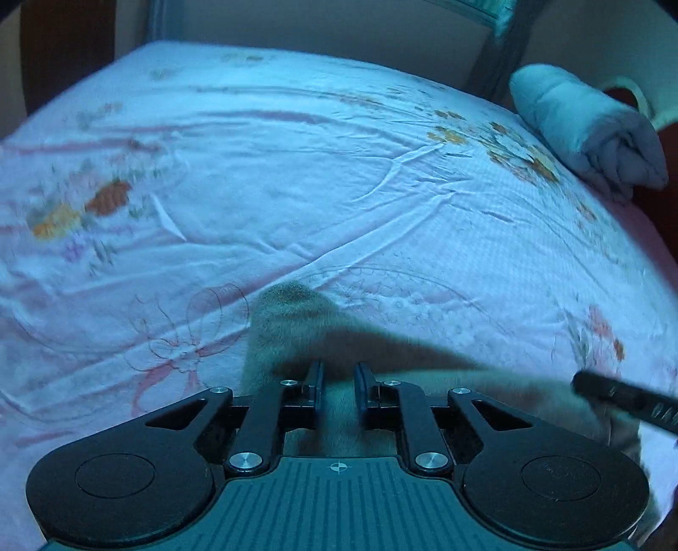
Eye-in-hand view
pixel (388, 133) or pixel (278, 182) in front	pixel (278, 182)
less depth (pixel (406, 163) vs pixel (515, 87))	pixel (406, 163)
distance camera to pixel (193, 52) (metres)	0.73
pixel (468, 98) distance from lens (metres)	0.95
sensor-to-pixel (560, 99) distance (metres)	0.69
